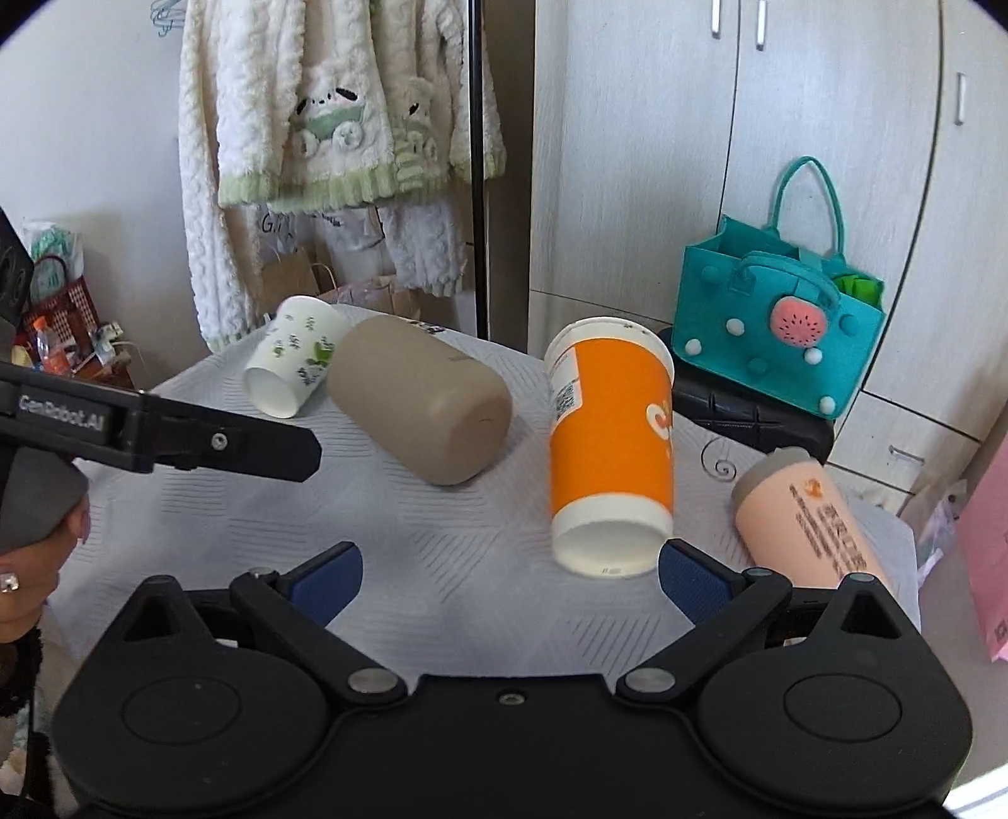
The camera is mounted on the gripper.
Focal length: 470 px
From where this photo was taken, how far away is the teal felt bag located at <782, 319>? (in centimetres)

50.8 centimetres.

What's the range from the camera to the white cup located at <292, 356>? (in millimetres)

306 millimetres.

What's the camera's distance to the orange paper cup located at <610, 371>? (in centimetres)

24.9 centimetres.

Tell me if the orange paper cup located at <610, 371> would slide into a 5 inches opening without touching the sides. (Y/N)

Y.

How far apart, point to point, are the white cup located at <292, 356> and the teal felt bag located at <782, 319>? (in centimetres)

54.8 centimetres.

